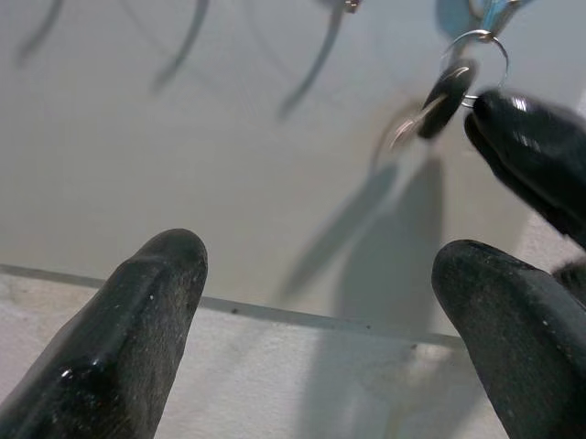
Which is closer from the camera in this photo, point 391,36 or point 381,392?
point 391,36

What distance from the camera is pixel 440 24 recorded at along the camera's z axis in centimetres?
16.5

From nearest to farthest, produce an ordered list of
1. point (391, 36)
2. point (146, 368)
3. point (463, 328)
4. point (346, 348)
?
point (146, 368) < point (463, 328) < point (391, 36) < point (346, 348)

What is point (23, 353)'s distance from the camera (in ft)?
0.793

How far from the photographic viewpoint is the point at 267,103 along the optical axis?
0.182 m

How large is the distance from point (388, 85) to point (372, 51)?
0.017 metres

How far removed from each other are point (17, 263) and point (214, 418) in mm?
162

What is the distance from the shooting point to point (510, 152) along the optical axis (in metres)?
0.130

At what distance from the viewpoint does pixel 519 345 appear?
6.7 centimetres

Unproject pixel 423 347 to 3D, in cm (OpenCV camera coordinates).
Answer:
(8.4, 8.2, 24.0)

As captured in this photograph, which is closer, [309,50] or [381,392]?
[309,50]

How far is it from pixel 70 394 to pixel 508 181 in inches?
5.85

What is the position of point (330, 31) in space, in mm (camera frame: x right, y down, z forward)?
(17, -88, 170)

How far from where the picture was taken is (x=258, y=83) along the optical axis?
7.04 inches

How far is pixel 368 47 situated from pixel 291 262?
0.118 metres

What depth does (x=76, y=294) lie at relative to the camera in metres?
0.227

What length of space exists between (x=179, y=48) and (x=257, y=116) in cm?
4.8

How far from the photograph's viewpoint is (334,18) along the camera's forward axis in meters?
0.168

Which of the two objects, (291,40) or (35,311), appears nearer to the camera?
(291,40)

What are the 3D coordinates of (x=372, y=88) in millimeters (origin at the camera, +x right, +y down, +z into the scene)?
(37, -64, 177)

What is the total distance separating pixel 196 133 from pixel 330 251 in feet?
0.315

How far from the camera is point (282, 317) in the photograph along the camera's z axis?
231 mm

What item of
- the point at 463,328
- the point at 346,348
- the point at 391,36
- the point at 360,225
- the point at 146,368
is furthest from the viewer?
the point at 346,348
